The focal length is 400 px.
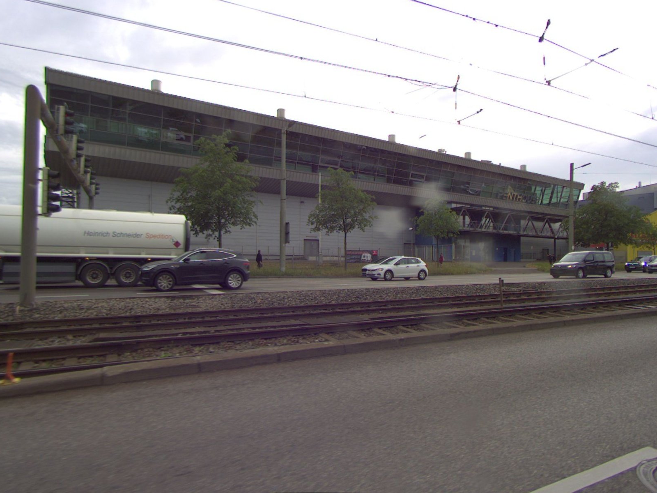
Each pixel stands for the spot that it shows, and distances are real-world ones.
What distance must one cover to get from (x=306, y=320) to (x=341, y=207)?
25.2 meters

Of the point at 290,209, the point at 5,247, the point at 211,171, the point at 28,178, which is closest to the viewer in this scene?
the point at 28,178

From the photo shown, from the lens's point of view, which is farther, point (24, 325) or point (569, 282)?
point (569, 282)

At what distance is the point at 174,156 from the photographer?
1549 inches

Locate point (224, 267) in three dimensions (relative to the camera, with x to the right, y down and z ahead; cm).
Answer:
(-421, 83, 1624)

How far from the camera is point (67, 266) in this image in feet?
54.9

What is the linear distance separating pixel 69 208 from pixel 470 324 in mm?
16939

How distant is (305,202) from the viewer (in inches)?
2067

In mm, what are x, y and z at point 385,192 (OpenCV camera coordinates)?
(7806, -7138, 56111)

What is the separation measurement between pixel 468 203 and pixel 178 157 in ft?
150

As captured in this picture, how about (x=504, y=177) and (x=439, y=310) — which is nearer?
(x=439, y=310)

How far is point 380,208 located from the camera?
59.7m

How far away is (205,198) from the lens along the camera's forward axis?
28.1 metres

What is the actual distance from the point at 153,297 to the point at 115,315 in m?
2.10

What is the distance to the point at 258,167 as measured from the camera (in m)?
44.4

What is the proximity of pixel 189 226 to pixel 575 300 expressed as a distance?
52.4 feet

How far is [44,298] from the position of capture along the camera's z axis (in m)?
11.9

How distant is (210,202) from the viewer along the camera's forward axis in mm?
28570

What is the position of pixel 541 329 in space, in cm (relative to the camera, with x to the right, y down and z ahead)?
(388, 146, 749)

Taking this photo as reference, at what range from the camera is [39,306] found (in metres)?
9.64

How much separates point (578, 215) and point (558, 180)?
30.9 m

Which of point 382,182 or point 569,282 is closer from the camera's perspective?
point 569,282

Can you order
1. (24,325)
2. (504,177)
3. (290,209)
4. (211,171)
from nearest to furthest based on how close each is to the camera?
(24,325) → (211,171) → (290,209) → (504,177)
